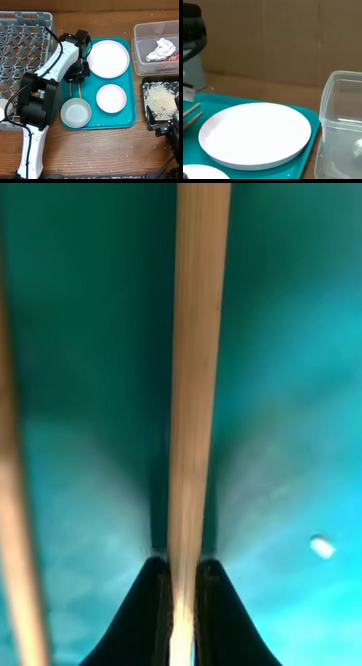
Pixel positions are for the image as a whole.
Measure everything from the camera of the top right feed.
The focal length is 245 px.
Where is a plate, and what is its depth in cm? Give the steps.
Location: (256, 135)
Edges: (198, 136), (310, 136)
Size in pixels = 310 − 198 = 112 px
True size ≈ 18.1 cm
Depth = focal length × true size ÷ size in pixels = 245 × 18.1 ÷ 112 = 39.6 cm
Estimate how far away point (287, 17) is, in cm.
59.3
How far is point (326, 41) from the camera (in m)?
0.59
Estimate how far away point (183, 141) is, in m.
0.41
